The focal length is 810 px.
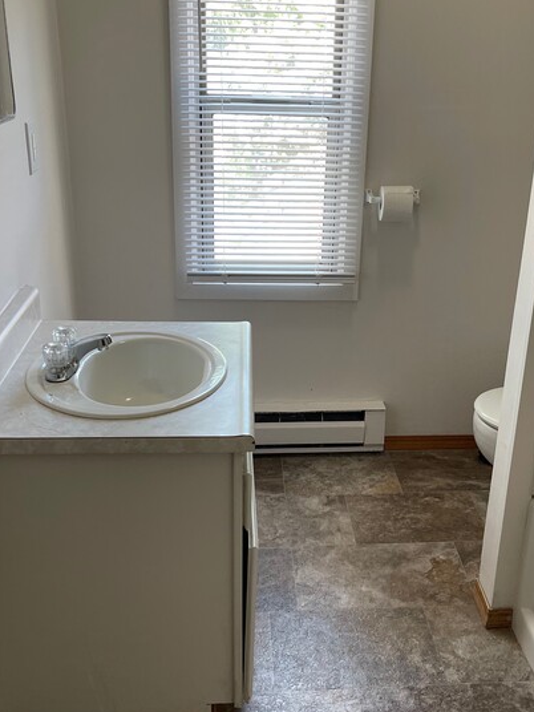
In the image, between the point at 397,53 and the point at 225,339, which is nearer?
the point at 225,339

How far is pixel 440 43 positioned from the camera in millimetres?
2886

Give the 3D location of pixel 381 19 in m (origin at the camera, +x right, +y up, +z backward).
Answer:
(0.40, 1.18, -2.85)

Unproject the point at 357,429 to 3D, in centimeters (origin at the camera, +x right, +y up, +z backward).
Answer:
(37, -30, -331)

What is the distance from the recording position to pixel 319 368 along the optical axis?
329 centimetres

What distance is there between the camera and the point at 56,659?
1.88 meters

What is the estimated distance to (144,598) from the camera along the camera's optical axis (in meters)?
1.84

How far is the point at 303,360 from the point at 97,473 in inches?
64.9

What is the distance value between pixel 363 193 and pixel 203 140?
0.62 metres

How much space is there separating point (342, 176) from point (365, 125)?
0.66 ft

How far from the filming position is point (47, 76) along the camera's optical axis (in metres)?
2.65

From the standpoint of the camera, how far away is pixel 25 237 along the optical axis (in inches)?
90.1

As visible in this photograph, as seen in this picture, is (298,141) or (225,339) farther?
(298,141)

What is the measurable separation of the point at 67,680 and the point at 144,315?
62.4 inches

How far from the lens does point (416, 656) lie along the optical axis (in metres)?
2.23

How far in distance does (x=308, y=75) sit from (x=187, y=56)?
1.40ft

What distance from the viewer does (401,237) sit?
311 centimetres

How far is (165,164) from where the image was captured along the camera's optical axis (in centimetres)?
302

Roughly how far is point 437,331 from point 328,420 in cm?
57

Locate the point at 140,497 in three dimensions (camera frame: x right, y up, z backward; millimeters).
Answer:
(-269, -302, -1747)

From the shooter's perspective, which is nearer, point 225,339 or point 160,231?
point 225,339
